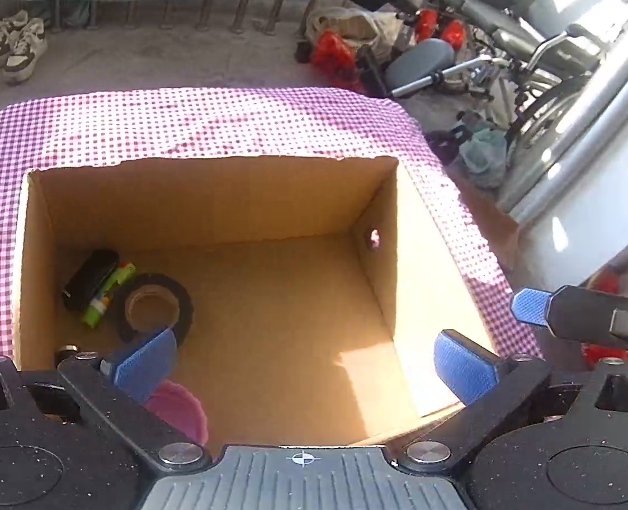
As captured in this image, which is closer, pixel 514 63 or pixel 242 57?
pixel 514 63

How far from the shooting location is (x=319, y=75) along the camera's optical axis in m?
1.449

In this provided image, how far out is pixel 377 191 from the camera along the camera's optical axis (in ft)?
1.254

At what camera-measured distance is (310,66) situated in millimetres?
1472

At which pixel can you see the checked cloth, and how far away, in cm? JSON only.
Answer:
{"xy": [192, 122], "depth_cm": 44.5}

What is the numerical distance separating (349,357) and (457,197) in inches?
10.97

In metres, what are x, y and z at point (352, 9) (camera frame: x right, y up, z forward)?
(0.156, 0.957, 1.445)

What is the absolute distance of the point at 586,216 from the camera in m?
1.051

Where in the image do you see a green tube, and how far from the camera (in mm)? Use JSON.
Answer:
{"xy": [108, 293], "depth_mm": 293}

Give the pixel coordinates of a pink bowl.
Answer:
(178, 410)

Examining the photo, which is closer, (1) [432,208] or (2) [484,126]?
(1) [432,208]

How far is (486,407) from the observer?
7.6 cm

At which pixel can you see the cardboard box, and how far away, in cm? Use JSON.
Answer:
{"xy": [215, 201], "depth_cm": 32.4}

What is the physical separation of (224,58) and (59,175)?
1255 millimetres

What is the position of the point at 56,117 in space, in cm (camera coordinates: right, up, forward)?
(-28.6, 15.0, 38.5)

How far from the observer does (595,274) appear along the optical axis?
1.058 metres

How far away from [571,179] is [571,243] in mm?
195

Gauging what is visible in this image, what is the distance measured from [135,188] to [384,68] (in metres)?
1.010

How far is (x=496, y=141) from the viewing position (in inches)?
50.56

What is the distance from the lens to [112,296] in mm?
295

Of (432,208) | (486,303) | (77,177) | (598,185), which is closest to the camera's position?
(77,177)
